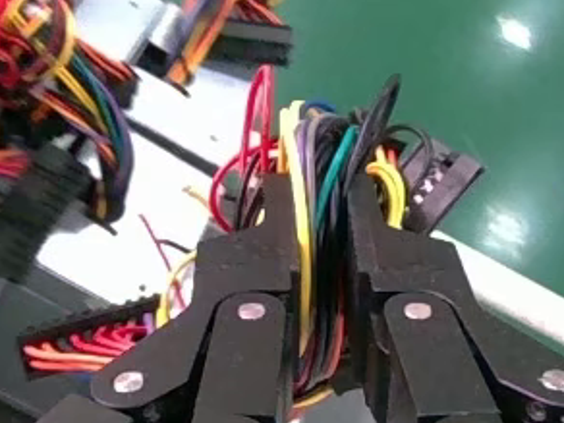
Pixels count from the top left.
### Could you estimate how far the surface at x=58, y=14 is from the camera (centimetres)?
28.7 centimetres

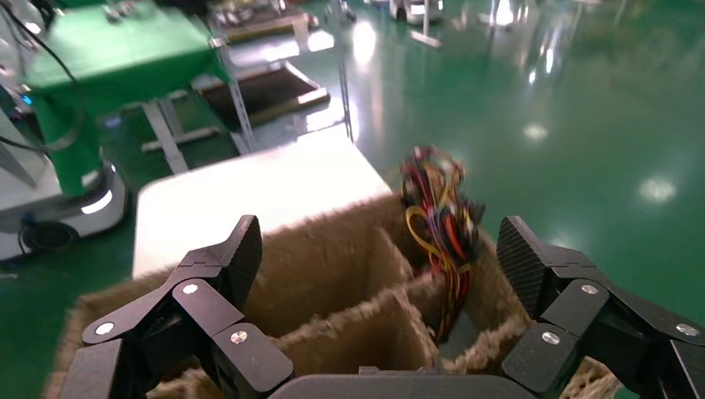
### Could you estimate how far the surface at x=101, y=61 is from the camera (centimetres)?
114.1 centimetres

